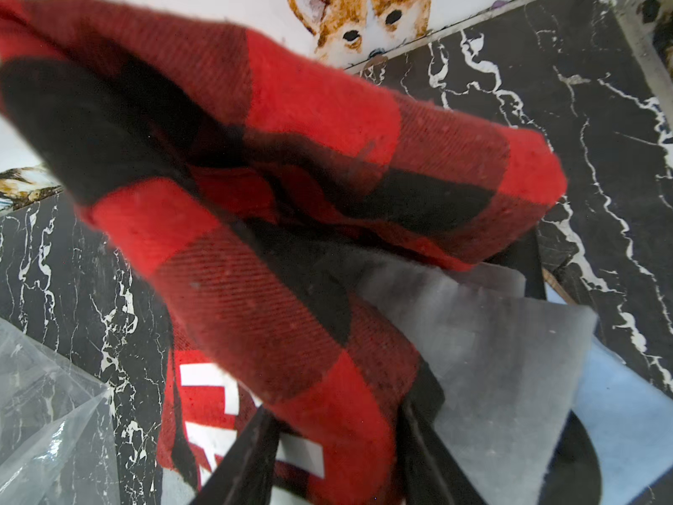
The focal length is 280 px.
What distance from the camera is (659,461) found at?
0.460 feet

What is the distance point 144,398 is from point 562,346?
1.275 ft

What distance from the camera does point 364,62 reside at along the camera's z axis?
1.107ft

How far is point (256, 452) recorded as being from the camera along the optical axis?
70mm

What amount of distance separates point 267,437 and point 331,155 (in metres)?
0.075

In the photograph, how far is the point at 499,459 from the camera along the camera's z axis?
4.09 inches

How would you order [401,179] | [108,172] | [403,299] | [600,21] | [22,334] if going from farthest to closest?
[22,334] → [600,21] → [403,299] → [401,179] → [108,172]

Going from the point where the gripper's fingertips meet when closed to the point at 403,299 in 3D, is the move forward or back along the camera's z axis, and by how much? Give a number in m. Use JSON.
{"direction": "forward", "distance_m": 0.053}

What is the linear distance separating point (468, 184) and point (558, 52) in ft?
0.950

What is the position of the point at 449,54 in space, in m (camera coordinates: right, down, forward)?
(0.119, -0.195, 0.300)

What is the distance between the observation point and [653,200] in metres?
0.230

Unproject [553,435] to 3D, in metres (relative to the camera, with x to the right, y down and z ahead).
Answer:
(0.081, 0.063, 0.104)

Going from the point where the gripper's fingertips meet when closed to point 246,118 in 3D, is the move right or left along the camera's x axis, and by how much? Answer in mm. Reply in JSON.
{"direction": "left", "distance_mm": 23}

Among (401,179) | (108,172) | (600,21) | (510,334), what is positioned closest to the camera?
(108,172)

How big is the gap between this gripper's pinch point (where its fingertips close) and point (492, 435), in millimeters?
62

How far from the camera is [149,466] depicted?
300mm

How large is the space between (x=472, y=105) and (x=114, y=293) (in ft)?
1.531

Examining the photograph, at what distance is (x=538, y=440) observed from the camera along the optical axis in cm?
10.3

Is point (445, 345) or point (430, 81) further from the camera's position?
point (430, 81)

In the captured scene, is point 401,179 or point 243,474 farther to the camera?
point 401,179

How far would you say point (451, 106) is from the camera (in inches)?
11.37

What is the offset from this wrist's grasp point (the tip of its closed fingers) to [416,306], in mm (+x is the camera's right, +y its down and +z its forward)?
(40, -26, 49)

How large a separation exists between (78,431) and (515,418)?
1.379 feet

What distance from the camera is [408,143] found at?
0.086 m

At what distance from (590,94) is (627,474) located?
278 mm

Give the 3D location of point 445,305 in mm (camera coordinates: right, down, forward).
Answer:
(54, 25, 140)

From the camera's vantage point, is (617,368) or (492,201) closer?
(492,201)
